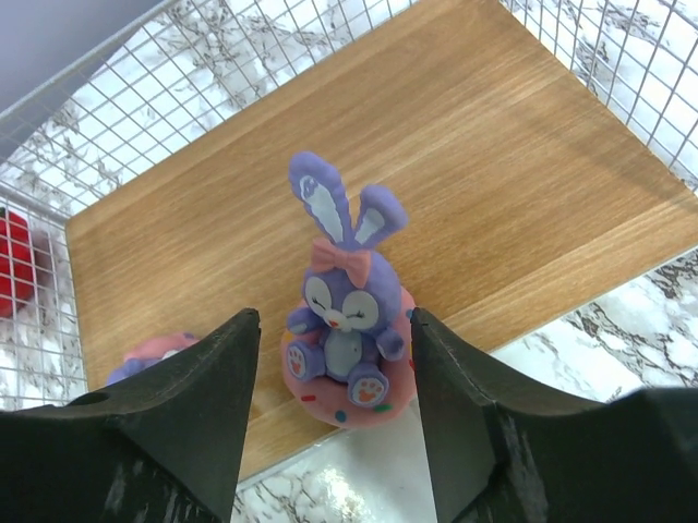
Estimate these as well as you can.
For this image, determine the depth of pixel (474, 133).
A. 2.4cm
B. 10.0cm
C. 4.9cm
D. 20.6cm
D.
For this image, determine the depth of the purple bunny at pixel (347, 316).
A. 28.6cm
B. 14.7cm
B.
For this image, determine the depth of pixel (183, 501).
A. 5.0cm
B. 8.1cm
B.
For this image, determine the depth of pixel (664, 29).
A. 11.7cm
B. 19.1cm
B.
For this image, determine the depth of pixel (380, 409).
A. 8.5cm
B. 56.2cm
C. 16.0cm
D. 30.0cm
C.
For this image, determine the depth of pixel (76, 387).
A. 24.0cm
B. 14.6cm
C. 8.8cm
A.
